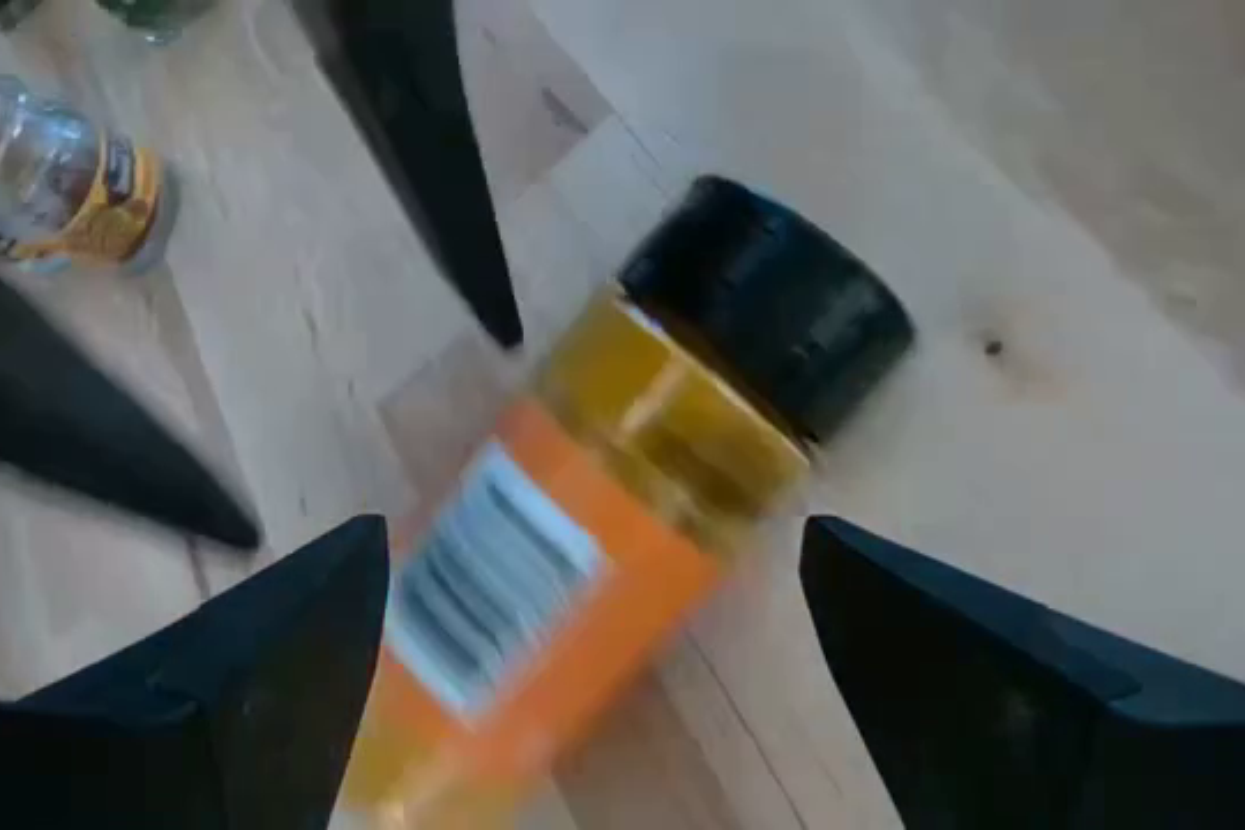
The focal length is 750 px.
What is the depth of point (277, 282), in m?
0.208
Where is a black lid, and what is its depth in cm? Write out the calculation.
Position in the image: (736, 268)
Opposite edges: (669, 217), (874, 384)
Apparent size = √((874 - 669)² + (384 - 217)²) = 264 px
Physical size ≈ 4.2 cm
Depth = focal length · physical size / apparent size = 750 · 4.2 / 264 = 11.9 cm
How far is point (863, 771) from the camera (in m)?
0.122
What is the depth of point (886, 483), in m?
0.129
